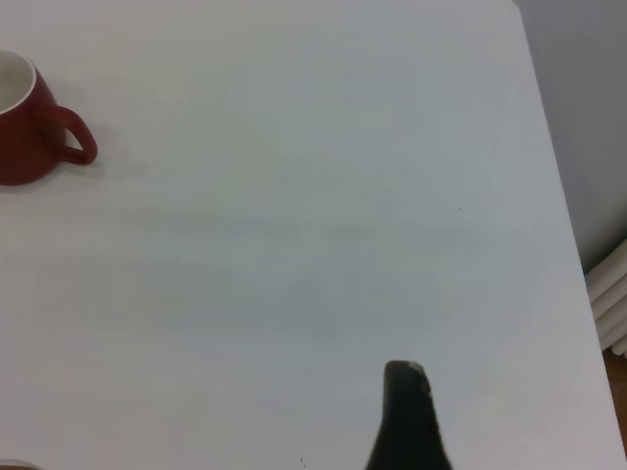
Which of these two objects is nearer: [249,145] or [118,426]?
[118,426]

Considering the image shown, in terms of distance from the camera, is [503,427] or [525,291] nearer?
[503,427]

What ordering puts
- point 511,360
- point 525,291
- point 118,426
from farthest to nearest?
point 525,291 → point 511,360 → point 118,426

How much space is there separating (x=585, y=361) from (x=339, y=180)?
0.875 ft

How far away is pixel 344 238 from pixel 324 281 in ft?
0.158

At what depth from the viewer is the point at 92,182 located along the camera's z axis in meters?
0.548

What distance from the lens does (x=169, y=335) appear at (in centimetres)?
48.3

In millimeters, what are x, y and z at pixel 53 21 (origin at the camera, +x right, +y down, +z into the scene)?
(-272, -234, 642)

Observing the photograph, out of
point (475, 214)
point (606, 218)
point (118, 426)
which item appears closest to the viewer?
point (118, 426)

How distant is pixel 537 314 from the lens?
52.2 centimetres

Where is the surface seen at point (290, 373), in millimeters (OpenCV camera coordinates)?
(-14, 107, 477)

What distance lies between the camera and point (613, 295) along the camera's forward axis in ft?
3.555

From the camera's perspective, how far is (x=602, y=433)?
0.476 m

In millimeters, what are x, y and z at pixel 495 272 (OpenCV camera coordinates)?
(169, 29, 540)

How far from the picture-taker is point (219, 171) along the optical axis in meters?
0.566

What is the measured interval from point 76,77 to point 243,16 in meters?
0.195

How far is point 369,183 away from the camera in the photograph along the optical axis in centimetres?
57.6

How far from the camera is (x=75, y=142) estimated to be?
1.818 ft

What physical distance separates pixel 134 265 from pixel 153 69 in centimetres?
22.9

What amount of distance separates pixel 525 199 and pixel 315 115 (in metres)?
0.224

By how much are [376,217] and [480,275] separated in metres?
0.107

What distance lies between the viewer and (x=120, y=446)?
440 mm
